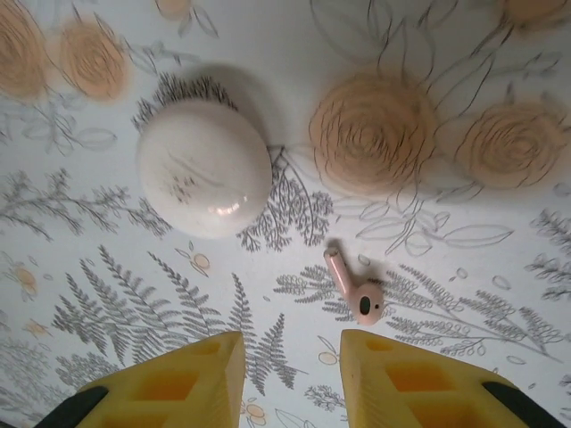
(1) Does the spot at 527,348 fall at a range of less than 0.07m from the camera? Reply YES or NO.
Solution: NO
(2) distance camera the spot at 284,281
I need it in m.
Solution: Approximately 0.149m
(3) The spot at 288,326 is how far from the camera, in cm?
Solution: Approximately 16.0cm
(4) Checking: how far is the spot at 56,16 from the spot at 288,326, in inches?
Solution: Approximately 6.1in
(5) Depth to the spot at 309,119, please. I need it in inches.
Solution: Approximately 4.6in
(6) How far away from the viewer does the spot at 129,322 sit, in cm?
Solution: Approximately 19.3cm
